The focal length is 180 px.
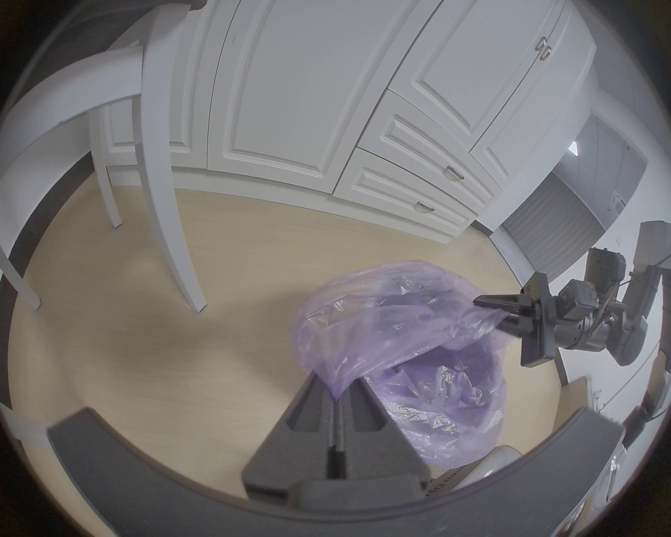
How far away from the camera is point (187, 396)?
0.206 metres

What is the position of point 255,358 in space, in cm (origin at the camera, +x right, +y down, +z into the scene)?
(-14.8, 16.4, 29.6)

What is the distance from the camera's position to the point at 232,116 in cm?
32.6

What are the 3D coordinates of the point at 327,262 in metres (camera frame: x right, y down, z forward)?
(-0.022, -0.018, 0.514)

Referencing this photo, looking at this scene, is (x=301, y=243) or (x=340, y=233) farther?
(x=340, y=233)

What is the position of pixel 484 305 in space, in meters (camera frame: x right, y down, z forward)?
(0.173, 0.042, 0.172)

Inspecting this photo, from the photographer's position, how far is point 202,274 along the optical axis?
34.3cm

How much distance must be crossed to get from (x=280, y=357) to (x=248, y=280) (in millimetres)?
182

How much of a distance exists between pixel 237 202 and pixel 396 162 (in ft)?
1.721

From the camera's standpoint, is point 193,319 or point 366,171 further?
point 366,171

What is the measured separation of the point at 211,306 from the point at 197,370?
126 millimetres

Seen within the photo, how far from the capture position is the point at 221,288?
0.345 m

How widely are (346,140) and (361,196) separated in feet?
0.690

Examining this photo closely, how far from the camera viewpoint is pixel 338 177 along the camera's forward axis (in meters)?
0.539

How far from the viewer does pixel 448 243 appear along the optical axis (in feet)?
3.373

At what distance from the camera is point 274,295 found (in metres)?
0.389

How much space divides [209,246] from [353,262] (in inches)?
15.84

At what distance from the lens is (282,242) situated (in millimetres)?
493

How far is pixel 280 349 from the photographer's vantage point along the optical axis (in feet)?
1.068

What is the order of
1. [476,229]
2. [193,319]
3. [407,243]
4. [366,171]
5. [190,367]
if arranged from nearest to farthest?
1. [190,367]
2. [193,319]
3. [366,171]
4. [407,243]
5. [476,229]

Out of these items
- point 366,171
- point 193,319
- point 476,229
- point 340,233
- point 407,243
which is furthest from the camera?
point 476,229

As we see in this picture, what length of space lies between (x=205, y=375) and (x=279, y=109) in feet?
1.931
